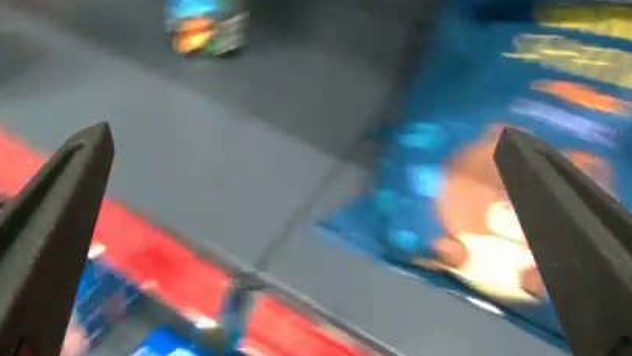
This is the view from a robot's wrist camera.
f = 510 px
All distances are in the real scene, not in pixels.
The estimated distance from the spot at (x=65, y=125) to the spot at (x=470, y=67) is thirty centimetres.
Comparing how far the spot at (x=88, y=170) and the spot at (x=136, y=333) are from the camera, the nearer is the spot at (x=88, y=170).
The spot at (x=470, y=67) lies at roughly thirty centimetres from the camera.
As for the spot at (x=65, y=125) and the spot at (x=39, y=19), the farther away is the spot at (x=39, y=19).
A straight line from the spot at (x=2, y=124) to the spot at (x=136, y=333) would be thirty-three centimetres long.
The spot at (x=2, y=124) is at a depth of thirty-seven centimetres.
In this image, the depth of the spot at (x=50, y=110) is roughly thirty-nine centimetres.
